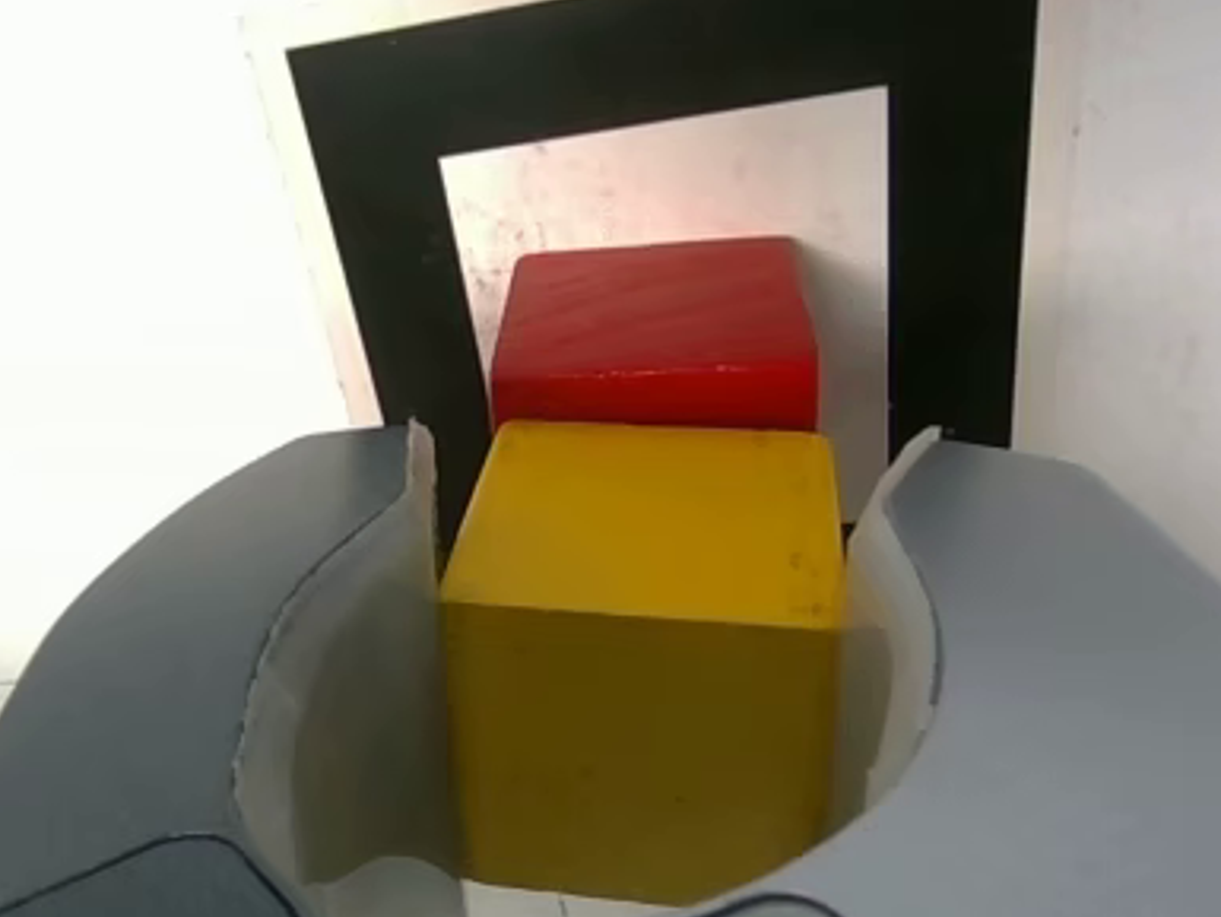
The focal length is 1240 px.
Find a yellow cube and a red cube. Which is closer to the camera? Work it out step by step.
Yellow cube: at (642, 591), depth ~ 11.8 cm
Red cube: at (689, 331), depth ~ 15.2 cm
Comparison: 11.8 < 15.2
Closer: yellow cube
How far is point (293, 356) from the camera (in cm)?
19.9
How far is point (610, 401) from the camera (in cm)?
14.8
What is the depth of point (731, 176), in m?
0.173
